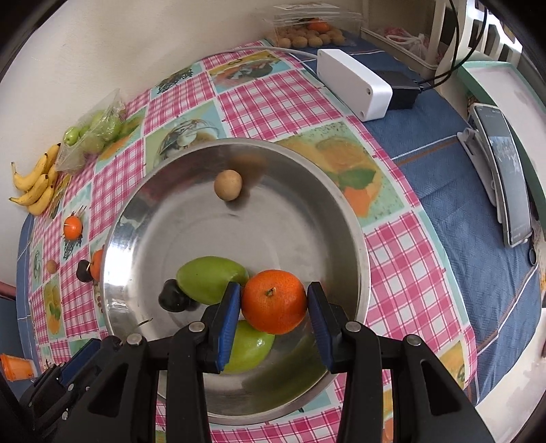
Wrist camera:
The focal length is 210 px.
dist the green fruit located at x=212, y=279 to the bowl located at x=341, y=204?
1: 18cm
2: 10cm
2

dist pixel x=289, y=111 to pixel x=123, y=99?
1: 64cm
2: 104cm
3: 39cm
3

dist pixel x=285, y=224 to pixel x=334, y=406?
1: 26cm
2: 16cm
2

dist pixel x=257, y=175 to pixel x=353, y=399?
1: 10cm
2: 29cm
3: 17cm
4: 49cm
3

Could you estimate how far the green fruit located at x=212, y=279 is from the camera?
1: 3cm
2: 8cm
3: 13cm
4: 5cm
3

Does pixel x=123, y=99 appear deeper in the image than the bowl located at x=341, y=204?
1: Yes
2: No
1

Which is the closer of the two, pixel x=353, y=399 or pixel x=272, y=175?
1: pixel x=353, y=399
2: pixel x=272, y=175
1

distance camera pixel x=334, y=406
1: 12cm
2: 6cm
1

